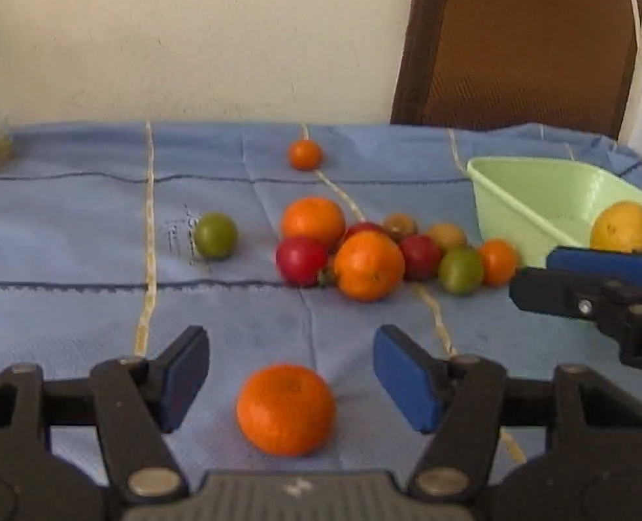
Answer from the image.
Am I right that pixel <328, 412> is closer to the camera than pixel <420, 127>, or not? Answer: yep
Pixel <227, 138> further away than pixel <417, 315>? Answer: yep
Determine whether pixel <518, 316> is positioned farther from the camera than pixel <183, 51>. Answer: nope
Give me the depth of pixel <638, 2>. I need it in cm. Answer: 50.6
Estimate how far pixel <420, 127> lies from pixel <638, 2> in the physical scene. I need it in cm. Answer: 39.6
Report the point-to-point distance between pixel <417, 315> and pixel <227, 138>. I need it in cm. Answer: 28.0
